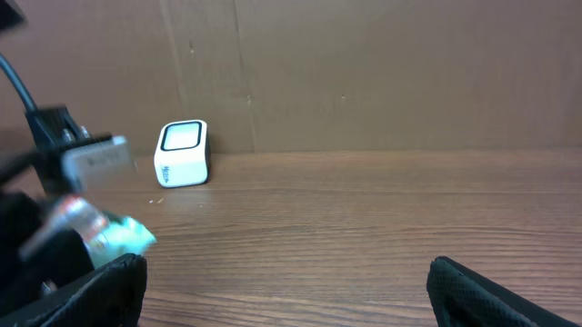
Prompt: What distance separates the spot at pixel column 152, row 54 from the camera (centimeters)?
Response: 59

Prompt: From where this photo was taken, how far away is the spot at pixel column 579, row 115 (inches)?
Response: 21

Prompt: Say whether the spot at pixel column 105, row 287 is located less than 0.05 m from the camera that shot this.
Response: no

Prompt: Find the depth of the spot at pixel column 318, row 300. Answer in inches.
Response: 12

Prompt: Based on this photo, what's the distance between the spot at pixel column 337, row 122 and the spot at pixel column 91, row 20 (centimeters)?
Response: 53

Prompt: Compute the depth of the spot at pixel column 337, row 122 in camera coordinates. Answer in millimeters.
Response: 601

